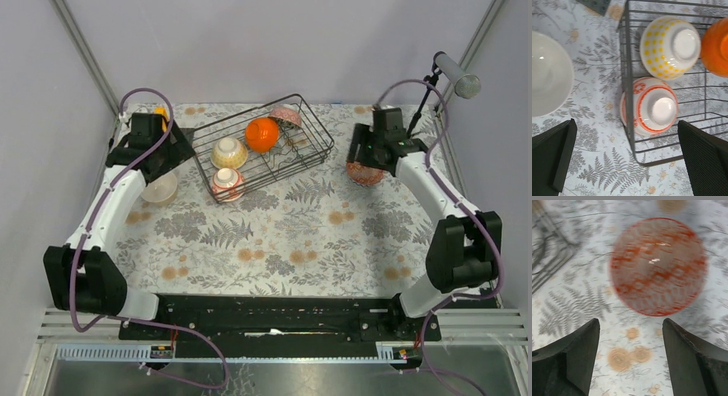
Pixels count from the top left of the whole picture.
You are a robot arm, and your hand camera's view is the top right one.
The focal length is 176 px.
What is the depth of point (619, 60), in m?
0.337
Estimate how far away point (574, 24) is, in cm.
30.3
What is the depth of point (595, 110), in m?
0.333
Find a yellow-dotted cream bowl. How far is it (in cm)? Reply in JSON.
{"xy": [670, 47], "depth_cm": 28.7}
